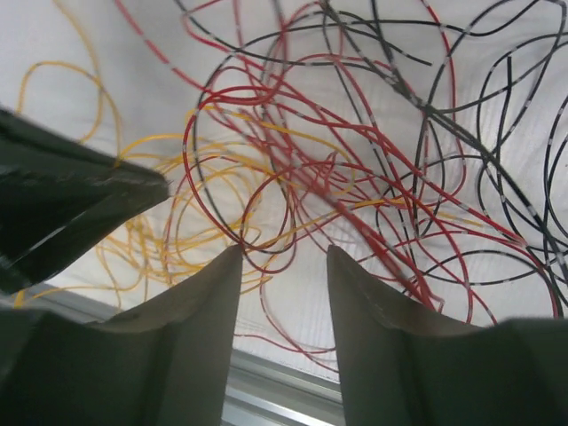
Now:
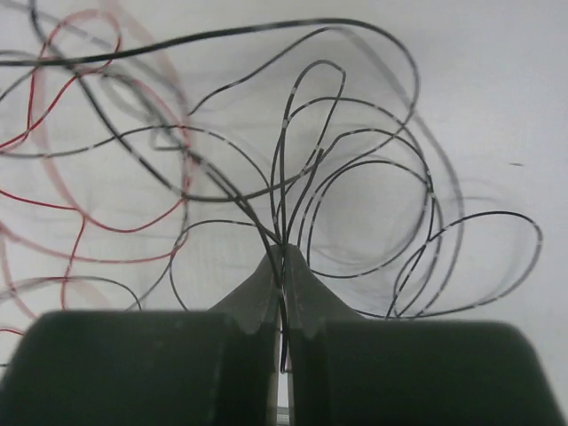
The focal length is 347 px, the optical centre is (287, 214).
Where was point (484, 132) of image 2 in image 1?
out of view
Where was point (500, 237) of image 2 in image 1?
out of view
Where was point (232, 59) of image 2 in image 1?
out of view
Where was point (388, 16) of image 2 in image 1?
out of view
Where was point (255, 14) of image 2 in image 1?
out of view
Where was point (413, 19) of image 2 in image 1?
out of view
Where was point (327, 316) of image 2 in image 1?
on the gripper
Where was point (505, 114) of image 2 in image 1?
out of view
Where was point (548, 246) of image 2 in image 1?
out of view
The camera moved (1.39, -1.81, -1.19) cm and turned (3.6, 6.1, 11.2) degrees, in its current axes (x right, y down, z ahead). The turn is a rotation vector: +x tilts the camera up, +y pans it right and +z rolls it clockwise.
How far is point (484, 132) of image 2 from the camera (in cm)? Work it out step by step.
In image 1: out of view, so can't triangulate
Depth ≈ 19.8 cm
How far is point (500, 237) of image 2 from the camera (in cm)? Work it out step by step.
In image 1: out of view, so can't triangulate
Depth ≈ 20.9 cm
